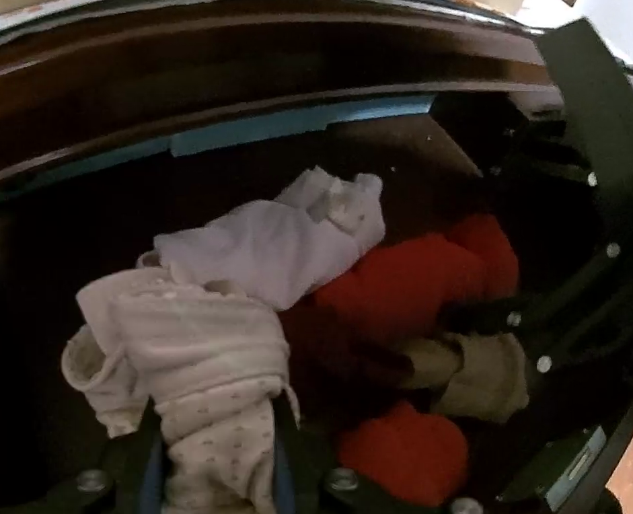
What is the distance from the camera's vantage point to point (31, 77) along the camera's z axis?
0.086 m

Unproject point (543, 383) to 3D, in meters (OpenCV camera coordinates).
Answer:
(0.163, 0.080, 0.246)

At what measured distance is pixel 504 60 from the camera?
0.220 m

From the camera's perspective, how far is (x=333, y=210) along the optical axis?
214 millimetres

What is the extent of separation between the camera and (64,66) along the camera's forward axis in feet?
0.296

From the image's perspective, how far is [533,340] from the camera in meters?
0.175

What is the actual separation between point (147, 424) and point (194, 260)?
10.7cm

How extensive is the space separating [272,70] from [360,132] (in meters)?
0.203

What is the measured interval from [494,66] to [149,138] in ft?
0.688

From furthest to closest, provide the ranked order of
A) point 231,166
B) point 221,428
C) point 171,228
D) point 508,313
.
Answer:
1. point 231,166
2. point 171,228
3. point 508,313
4. point 221,428

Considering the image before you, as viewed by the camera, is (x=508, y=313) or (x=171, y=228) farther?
(x=171, y=228)

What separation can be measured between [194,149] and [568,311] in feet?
0.810

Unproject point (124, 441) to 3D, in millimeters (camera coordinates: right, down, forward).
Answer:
(-43, 43, 81)

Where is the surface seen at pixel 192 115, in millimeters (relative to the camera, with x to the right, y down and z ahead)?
(-45, -55, 146)

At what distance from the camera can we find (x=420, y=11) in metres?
0.162

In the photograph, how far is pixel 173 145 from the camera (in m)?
0.256

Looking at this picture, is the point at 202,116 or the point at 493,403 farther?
the point at 493,403

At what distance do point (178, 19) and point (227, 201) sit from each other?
0.510 feet

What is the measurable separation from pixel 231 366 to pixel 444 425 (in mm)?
143

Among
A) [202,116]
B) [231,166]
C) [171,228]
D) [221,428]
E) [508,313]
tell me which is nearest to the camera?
[221,428]

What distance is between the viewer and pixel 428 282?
0.214 m

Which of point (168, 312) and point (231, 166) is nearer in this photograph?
point (168, 312)

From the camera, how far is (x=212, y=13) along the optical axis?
0.364 feet
